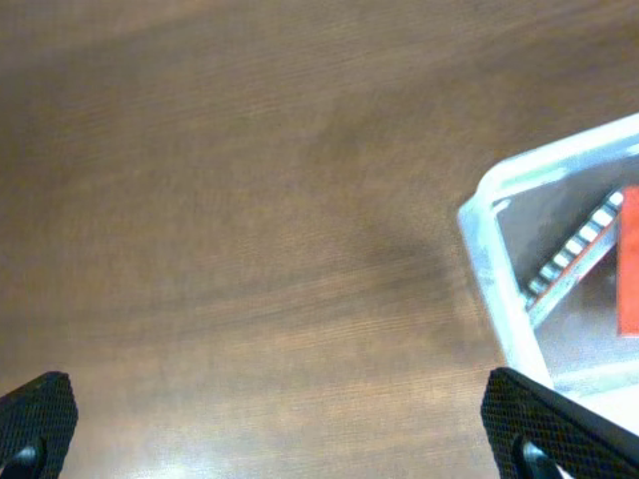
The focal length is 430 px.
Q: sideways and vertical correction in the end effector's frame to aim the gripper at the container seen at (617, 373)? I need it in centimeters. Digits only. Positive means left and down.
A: (-23.6, 14.4)
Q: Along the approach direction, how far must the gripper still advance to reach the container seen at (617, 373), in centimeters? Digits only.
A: 15.9
